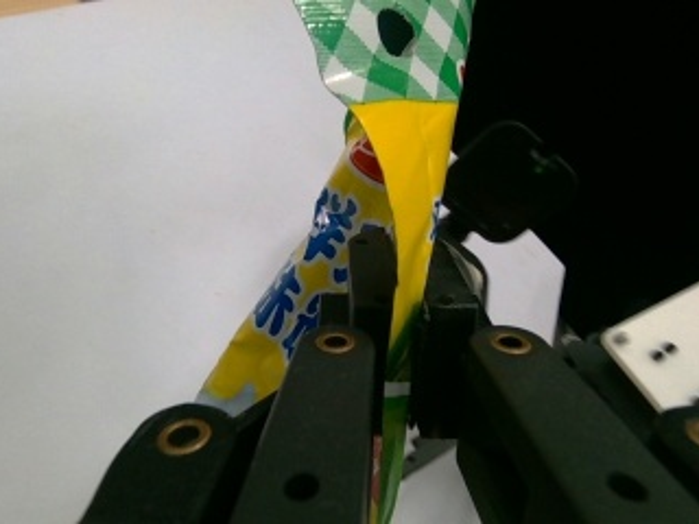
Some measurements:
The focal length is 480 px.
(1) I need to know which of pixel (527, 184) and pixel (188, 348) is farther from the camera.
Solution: Pixel (527, 184).
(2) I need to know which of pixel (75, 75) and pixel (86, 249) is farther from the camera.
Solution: Pixel (75, 75).
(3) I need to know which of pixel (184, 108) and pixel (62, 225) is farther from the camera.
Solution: Pixel (184, 108).
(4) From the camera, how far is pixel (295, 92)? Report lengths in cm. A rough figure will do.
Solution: 45 cm.
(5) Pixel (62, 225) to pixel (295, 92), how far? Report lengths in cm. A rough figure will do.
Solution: 26 cm.
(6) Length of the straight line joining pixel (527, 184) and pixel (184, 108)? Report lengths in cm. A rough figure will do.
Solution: 26 cm.
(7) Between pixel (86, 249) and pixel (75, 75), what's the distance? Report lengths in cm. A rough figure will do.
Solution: 14 cm.
